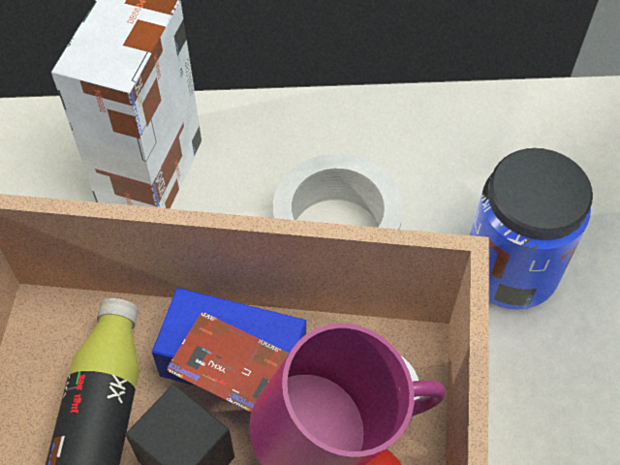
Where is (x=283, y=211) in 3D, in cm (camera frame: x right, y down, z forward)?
(-2.2, -1.7, 76.3)

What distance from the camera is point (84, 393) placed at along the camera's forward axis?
0.674 metres

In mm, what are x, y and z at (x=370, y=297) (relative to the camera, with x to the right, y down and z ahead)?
(47, 51, 737)

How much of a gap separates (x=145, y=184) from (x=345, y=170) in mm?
165

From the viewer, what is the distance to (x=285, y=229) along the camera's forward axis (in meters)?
0.670

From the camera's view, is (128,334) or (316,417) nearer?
(316,417)

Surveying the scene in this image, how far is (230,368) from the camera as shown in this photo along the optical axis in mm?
681

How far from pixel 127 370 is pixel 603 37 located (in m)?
1.731

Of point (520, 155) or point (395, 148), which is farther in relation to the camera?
point (395, 148)

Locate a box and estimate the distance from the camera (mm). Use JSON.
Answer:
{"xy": [131, 101], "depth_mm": 668}

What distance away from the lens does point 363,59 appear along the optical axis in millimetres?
1319

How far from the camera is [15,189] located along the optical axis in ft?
2.725

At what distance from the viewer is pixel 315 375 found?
0.654 metres

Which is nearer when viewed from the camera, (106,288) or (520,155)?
(520,155)

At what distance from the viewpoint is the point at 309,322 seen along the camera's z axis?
761mm

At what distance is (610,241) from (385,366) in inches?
12.13

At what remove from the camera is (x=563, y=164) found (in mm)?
697

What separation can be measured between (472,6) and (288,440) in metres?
0.832

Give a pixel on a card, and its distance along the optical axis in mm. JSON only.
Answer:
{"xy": [226, 361], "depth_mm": 684}
